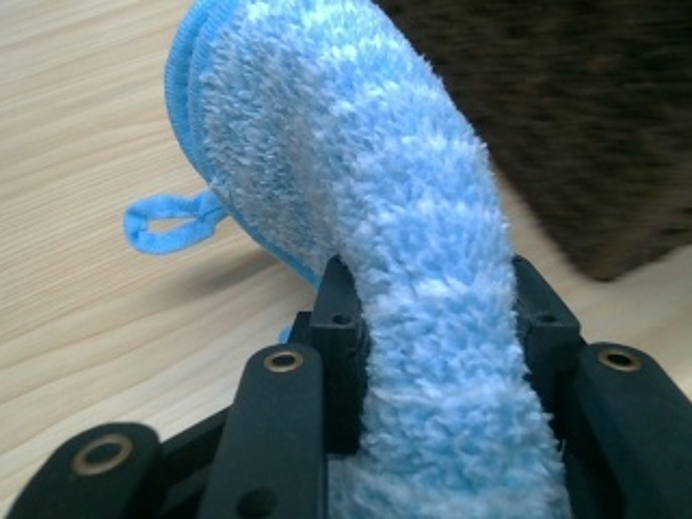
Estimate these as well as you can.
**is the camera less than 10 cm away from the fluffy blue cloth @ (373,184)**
Yes.

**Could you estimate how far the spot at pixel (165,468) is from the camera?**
Looking through the camera, the spot at pixel (165,468) is about 6.5 cm away.

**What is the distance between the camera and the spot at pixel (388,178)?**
The depth of the spot at pixel (388,178) is 7.9 cm.

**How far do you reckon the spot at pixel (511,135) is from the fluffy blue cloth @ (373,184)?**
The real-world distance between the spot at pixel (511,135) and the fluffy blue cloth @ (373,184) is approximately 12.9 cm.

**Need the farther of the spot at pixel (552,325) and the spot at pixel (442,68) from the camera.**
For the spot at pixel (552,325) versus the spot at pixel (442,68), the deeper object is the spot at pixel (442,68).

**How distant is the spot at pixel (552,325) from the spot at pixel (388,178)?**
As the crow flies, the spot at pixel (388,178) to the spot at pixel (552,325) is 3.6 cm.

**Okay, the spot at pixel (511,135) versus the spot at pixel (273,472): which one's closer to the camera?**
From the camera's viewpoint, the closer of the spot at pixel (511,135) and the spot at pixel (273,472) is the spot at pixel (273,472).

